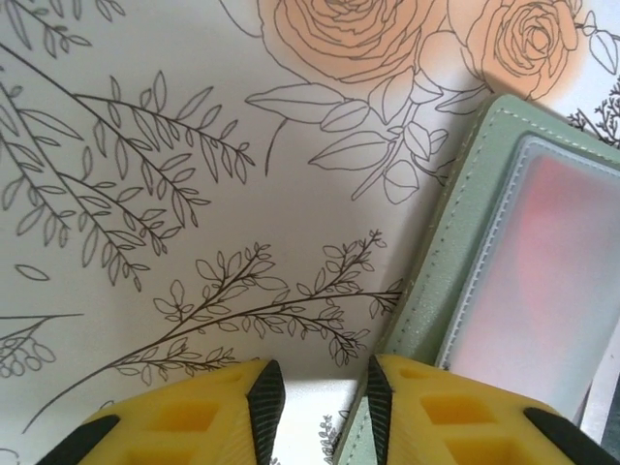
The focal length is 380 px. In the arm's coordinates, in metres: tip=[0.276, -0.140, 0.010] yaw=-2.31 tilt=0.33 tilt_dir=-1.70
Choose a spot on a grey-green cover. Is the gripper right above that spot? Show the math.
Grey-green cover: at (414, 334)
Going straight down, the gripper lands at: (320, 370)
Error right in the image: about 0.024 m
Error up in the image: about 0.007 m
Image right, in the arm's axes = (cos(yaw), sin(yaw)) = (cos(-2.31), sin(-2.31)) = (-0.674, -0.739)
Image up, in the arm's axes = (-sin(yaw), cos(yaw)) = (0.739, -0.674)
Move = error right * image right + error up * image up = 0.024 * (-0.674, -0.739) + 0.007 * (0.739, -0.674) = (-0.011, -0.022) m
New position = tip + move = (0.276, -0.140) + (-0.011, -0.022) = (0.265, -0.162) m
Distance to move = sqrt((-0.011)^2 + (-0.022)^2) = 0.025 m
Lined up (within 0.02 m)? 0.025 >= 0.02, so no
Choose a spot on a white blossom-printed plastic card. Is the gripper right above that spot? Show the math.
White blossom-printed plastic card: at (535, 320)
Going straight down, the gripper lands at: (320, 370)
Error right in the image: about 0.058 m
Error up in the image: about 0.007 m
Image right, in the arm's axes = (cos(yaw), sin(yaw)) = (cos(-2.31), sin(-2.31)) = (-0.674, -0.739)
Image up, in the arm's axes = (-sin(yaw), cos(yaw)) = (0.739, -0.674)
Move = error right * image right + error up * image up = 0.058 * (-0.674, -0.739) + 0.007 * (0.739, -0.674) = (-0.034, -0.048) m
New position = tip + move = (0.276, -0.140) + (-0.034, -0.048) = (0.242, -0.188) m
Distance to move = sqrt((-0.034)^2 + (-0.048)^2) = 0.059 m
Lined up (within 0.02 m)? 0.059 >= 0.02, so no
